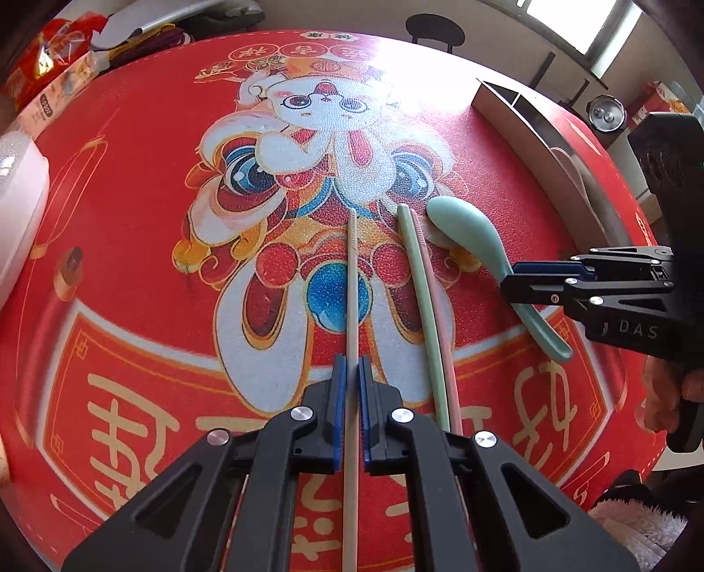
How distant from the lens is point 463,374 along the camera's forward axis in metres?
0.139

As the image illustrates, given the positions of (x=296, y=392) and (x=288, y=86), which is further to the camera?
(x=288, y=86)

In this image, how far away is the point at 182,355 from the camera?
0.120m

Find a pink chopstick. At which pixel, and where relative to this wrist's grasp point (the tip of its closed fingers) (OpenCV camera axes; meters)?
(441, 316), offset (0.051, -0.022, 0.015)

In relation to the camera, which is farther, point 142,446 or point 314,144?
point 314,144

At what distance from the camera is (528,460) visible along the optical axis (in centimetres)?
12.3

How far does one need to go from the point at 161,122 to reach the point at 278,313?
0.240 meters

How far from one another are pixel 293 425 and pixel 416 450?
0.036 meters

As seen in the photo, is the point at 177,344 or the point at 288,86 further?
the point at 288,86

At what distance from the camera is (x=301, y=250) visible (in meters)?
0.151

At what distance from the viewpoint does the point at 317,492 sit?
0.350ft

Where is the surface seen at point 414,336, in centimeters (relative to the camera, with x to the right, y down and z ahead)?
(3.5, 2.4, 14.3)

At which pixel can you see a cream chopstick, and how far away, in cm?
(353,282), 14.8 cm

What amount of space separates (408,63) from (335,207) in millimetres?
327

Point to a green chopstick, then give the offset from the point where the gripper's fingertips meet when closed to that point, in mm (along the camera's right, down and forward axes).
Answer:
(419, 289), offset (39, -37, 18)

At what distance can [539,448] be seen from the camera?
127 mm

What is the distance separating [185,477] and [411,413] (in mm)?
69

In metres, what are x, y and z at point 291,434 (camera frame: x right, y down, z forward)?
(-0.016, 0.040, 0.068)

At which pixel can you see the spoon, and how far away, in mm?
(465, 228), 154 mm

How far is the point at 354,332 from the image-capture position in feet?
0.449

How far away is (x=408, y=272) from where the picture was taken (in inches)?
6.17
